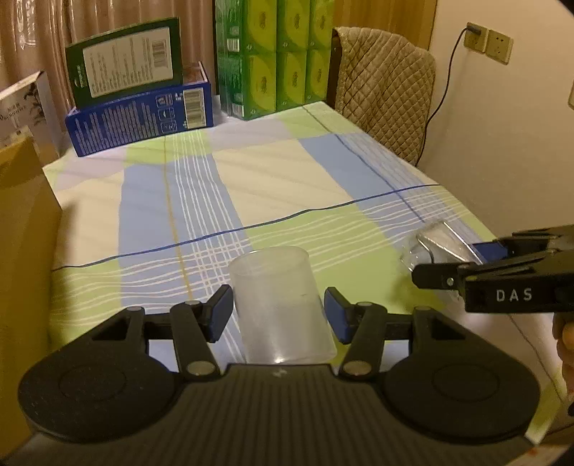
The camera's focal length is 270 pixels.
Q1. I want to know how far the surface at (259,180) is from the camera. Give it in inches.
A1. Its depth is about 14.0 inches.

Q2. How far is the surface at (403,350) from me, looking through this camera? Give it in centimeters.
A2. I'd estimate 19.6 centimeters.

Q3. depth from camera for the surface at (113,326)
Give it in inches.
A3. Depth: 3.0 inches.

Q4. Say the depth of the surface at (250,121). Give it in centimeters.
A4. The camera is 48.5 centimeters from the surface at (250,121).

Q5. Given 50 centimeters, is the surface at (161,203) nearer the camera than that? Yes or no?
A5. Yes.

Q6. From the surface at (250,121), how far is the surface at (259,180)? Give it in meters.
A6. It's about 0.193 meters.

